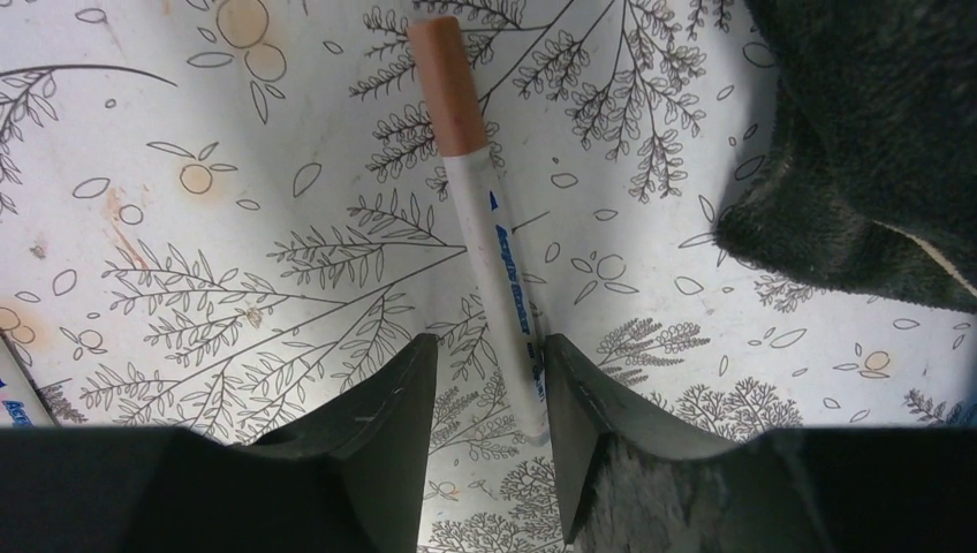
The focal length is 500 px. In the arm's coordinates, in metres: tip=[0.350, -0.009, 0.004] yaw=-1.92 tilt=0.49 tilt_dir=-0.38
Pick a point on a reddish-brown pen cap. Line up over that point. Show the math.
Reddish-brown pen cap: at (439, 57)
Where the gripper would land: (490, 343)
Error right in the picture ≈ -0.010 m
Error up in the picture ≈ 0.078 m
Picture right, in the arm's axes = (cos(yaw), sin(yaw)) = (cos(-1.92), sin(-1.92)) = (-0.342, -0.940)
Picture up, in the arm's axes = (-sin(yaw), cos(yaw)) = (0.940, -0.342)
Move = error right * picture right + error up * picture up = -0.010 * (-0.342, -0.940) + 0.078 * (0.940, -0.342) = (0.077, -0.017) m
New position = tip + move = (0.350, -0.009) + (0.077, -0.017) = (0.427, -0.026) m
Distance to move = sqrt(0.077^2 + (-0.017)^2) = 0.079 m
Lined up before the move (within 0.02 m)? 0.079 >= 0.02, so no
